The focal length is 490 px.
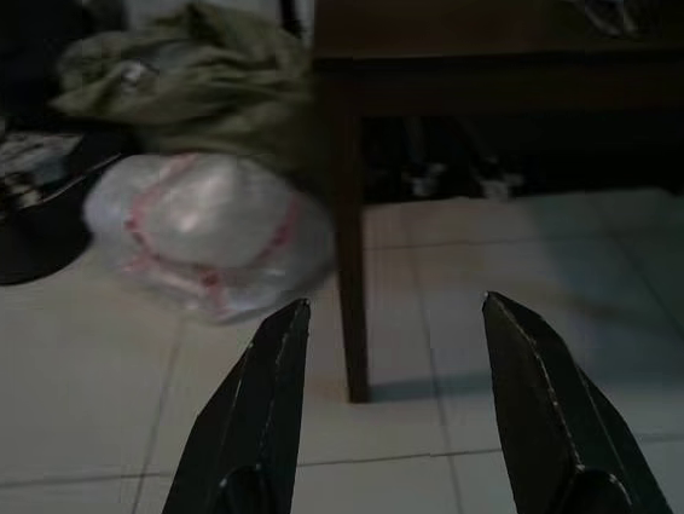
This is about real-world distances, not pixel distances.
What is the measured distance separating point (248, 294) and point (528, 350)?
1035 mm

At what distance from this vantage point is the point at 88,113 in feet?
3.527

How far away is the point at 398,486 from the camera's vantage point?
854 mm

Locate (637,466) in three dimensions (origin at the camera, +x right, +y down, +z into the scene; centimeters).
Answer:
(4.1, 2.9, 6.7)

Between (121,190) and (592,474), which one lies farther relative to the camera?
(121,190)

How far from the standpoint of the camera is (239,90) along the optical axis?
1055 mm

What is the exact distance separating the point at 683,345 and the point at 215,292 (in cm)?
100.6

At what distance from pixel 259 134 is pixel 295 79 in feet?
0.478

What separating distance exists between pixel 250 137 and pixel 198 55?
229 mm

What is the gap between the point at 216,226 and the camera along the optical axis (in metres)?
0.963

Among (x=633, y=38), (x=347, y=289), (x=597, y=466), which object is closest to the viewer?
(x=597, y=466)

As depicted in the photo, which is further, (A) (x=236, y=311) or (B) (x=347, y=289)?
(A) (x=236, y=311)

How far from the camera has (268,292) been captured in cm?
109.6

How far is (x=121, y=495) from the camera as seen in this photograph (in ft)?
2.877

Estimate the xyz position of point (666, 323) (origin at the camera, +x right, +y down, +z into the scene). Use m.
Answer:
(0.714, 0.146, 1.064)

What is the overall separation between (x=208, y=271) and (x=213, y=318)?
126 mm

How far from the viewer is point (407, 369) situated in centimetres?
101.1

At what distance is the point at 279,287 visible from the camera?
1097 mm

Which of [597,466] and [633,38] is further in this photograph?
[633,38]

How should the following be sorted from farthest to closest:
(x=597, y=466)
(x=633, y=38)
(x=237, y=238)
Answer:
(x=237, y=238)
(x=633, y=38)
(x=597, y=466)

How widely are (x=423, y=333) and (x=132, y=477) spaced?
0.622m

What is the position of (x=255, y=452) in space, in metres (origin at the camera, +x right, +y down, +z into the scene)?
(-0.012, 0.028, 0.071)

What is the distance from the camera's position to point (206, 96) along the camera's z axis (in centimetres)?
105.0
